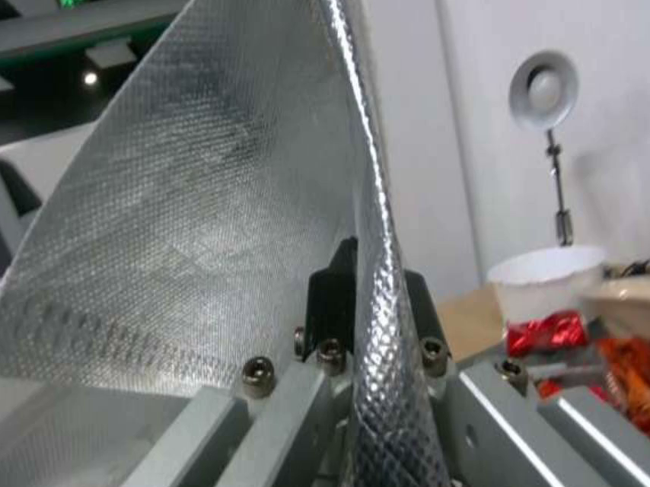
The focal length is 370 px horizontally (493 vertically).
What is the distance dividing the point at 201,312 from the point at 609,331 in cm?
67.7

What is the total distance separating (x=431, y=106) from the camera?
141.3 cm

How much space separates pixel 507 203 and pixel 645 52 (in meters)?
0.545

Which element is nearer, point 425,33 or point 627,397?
point 627,397

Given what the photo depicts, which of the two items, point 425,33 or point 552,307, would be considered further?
point 425,33

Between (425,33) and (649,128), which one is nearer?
(649,128)

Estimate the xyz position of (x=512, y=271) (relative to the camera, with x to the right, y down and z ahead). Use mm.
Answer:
(438, 50, 852)

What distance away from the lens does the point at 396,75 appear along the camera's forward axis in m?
1.383

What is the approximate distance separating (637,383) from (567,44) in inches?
28.23

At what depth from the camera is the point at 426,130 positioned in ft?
4.644

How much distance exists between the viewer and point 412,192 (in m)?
1.420

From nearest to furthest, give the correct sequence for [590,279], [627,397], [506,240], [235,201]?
[235,201], [627,397], [590,279], [506,240]

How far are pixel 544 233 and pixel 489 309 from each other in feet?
1.262

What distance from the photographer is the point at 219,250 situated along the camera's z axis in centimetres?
19.1

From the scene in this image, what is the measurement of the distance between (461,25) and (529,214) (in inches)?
21.93

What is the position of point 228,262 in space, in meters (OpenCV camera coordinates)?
(-0.050, 0.008, 0.193)

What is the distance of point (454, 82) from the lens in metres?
1.422

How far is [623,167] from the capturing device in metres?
0.849

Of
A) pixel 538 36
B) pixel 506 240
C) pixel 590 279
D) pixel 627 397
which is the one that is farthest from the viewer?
pixel 506 240

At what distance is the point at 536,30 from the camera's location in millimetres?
1008

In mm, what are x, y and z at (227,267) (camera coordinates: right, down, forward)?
(-50, 10, 193)

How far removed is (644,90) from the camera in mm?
772

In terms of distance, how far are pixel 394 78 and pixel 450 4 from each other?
0.914 ft
